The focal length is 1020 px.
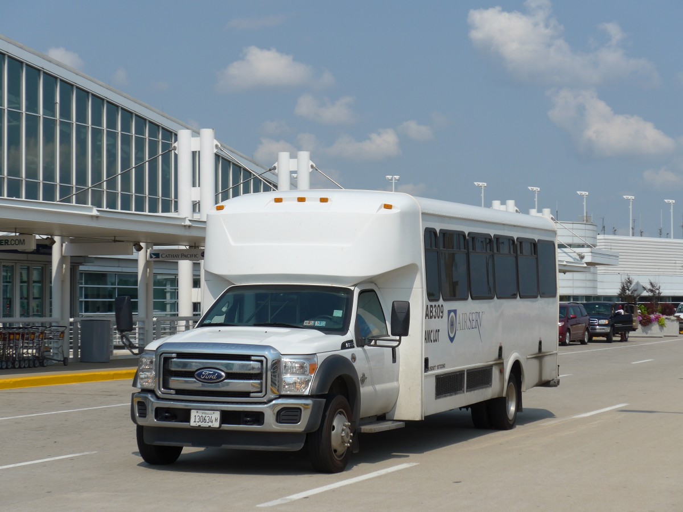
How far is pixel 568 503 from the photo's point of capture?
828 centimetres

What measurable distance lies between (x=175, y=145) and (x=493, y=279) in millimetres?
21241

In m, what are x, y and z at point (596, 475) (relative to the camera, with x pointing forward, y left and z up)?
(9.70, -2.44, -2.10)

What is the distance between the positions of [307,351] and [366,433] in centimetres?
406

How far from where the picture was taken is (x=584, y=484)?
9.20 m

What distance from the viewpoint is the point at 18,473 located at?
9.89 metres

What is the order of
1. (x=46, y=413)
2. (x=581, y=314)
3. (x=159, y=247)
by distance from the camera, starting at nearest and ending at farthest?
(x=46, y=413) < (x=159, y=247) < (x=581, y=314)

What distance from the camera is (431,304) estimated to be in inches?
447

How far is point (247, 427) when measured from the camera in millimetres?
9188

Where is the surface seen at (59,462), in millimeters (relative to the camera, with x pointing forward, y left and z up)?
(10602, 2945, -2154)

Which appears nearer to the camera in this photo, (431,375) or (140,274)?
(431,375)

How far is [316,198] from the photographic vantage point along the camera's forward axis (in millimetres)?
10727

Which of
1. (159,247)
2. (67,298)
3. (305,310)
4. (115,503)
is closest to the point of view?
(115,503)

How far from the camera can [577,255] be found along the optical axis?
199 feet

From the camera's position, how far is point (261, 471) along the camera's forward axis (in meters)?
9.84

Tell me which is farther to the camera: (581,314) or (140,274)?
(581,314)

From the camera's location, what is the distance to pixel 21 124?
39125mm

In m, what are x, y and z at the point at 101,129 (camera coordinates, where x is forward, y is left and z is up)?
(43.81, 10.38, 5.44)

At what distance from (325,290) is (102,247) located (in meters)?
19.2

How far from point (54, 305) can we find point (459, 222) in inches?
746

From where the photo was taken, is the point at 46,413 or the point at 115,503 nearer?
the point at 115,503

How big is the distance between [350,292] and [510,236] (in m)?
4.36

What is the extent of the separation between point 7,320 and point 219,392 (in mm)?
15130
